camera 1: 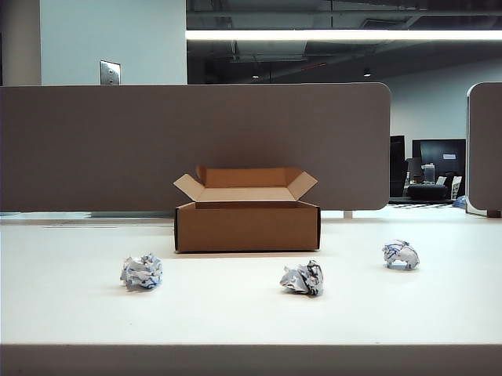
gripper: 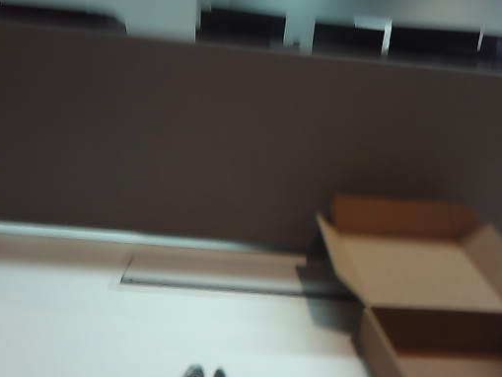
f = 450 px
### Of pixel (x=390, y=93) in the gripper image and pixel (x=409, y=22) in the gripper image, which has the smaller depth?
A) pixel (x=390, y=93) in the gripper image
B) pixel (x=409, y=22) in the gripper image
A) pixel (x=390, y=93) in the gripper image

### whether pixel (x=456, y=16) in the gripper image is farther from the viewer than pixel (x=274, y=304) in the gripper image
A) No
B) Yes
B) Yes

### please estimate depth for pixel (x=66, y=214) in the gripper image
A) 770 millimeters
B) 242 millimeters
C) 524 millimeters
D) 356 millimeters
A) 770 millimeters

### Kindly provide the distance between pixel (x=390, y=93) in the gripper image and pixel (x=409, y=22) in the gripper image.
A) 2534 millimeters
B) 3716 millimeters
B) 3716 millimeters

